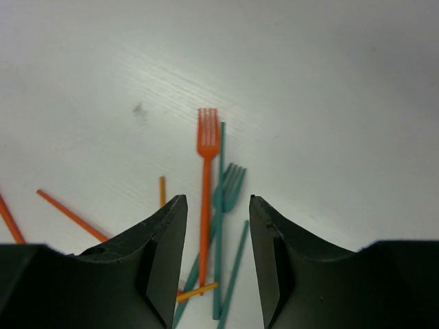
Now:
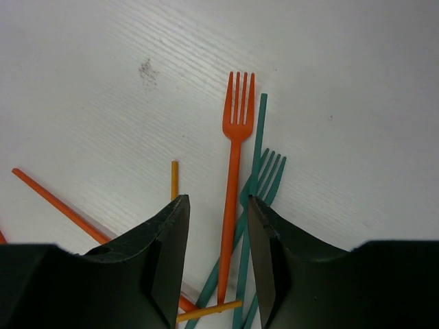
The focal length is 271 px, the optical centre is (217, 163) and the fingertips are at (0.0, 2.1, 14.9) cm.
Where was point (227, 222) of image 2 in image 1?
[203, 222]
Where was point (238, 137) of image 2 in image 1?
[208, 156]
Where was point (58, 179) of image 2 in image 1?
[72, 196]
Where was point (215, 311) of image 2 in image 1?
[197, 292]
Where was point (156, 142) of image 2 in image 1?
[147, 163]
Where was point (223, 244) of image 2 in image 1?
[201, 241]
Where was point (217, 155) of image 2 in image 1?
[193, 170]
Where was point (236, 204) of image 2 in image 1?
[209, 207]
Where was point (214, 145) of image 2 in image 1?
[191, 163]
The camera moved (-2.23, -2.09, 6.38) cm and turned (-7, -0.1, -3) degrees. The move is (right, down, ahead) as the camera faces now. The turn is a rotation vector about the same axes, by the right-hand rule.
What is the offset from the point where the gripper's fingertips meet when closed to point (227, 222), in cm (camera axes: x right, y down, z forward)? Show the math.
In image 1: (203, 222)
Lens distortion: small
With the camera's turn undone = (203, 222) rotated by (7, 0.1, 3) degrees = (202, 187)
Shift in y = 187 − 222 = -35 px
Pixels from centre = 187 − 163 = 24 px
Depth = (focal length × move down − pixels from centre × move ahead) / shift = (271 × (-2.09) − 24 × 6.38) / (-35) = (-566.39 − 153.12) / (-35) = -719.51 / (-35) = 20.6 cm
Right of the camera = (x − centre x) × depth / focal length = (227 − 217) × 20.6 / 271 = 0.8 cm
Down from the camera = (y − centre y) × depth / focal length = (222 − 163) × 20.6 / 271 = 4.5 cm
Offset = (right, down, depth) − fingertips = (0.8, 4.5, 20.6) − (0.0, 2.1, 14.9) = (0.8, 2.4, 5.7) cm
Would the fingertips close on that exact spot? no
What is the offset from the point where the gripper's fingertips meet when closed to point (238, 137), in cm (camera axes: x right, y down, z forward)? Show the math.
In image 1: (208, 156)
Lens distortion: small
With the camera's turn undone = (208, 156) rotated by (7, 0.1, 3) degrees = (210, 122)
Shift in x = 210 − 238 = -28 px
Pixels from centre = 210 − 217 = -7 px
Depth = (focal length × move right − pixels from centre × move ahead) / shift = (271 × (-2.23) − (-7) × 6.38) / (-28) = (-604.33 − (-44.66)) / (-28) = -559.67 / (-28) = 20.0 cm
Right of the camera = (x − centre x) × depth / focal length = (238 − 217) × 20.0 / 271 = 1.5 cm
Down from the camera = (y − centre y) × depth / focal length = (137 − 163) × 20.0 / 271 = -1.9 cm
Offset = (right, down, depth) − fingertips = (1.5, -1.9, 20.0) − (0.0, 2.1, 14.9) = (1.5, -4.0, 5.1) cm
Would the fingertips close on that exact spot? no
